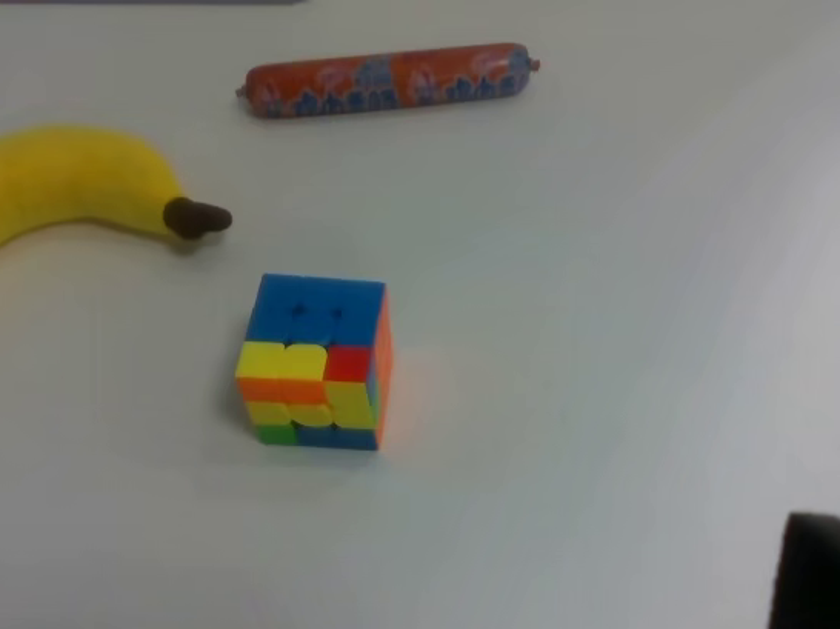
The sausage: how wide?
3.5 centimeters
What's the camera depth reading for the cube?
39.9 centimeters
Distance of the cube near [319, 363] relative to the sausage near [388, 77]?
29.5 centimeters
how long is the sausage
20.3 centimeters
